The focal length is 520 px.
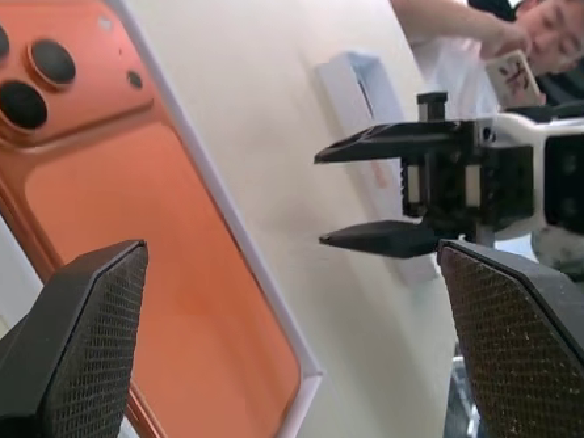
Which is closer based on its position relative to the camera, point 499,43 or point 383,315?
point 383,315

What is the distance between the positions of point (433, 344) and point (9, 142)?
397 millimetres

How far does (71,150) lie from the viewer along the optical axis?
0.545 feet

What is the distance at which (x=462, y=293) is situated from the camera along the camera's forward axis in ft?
0.321

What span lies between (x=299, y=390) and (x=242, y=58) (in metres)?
0.212

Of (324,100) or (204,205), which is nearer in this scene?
(204,205)

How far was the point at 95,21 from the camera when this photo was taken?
19.8 cm

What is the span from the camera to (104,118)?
18.5 cm

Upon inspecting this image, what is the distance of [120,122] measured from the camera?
193mm

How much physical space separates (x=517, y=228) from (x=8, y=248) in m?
0.218

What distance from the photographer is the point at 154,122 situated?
21.4 centimetres

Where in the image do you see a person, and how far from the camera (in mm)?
[521,19], 1053 mm

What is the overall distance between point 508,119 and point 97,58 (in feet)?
0.620

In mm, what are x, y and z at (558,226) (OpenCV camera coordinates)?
(116, 3, 236)

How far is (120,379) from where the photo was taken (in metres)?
0.085

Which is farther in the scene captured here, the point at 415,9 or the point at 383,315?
the point at 415,9

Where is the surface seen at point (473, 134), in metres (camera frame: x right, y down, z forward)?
(0.086, -0.041, 0.256)

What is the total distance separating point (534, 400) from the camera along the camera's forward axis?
73 mm
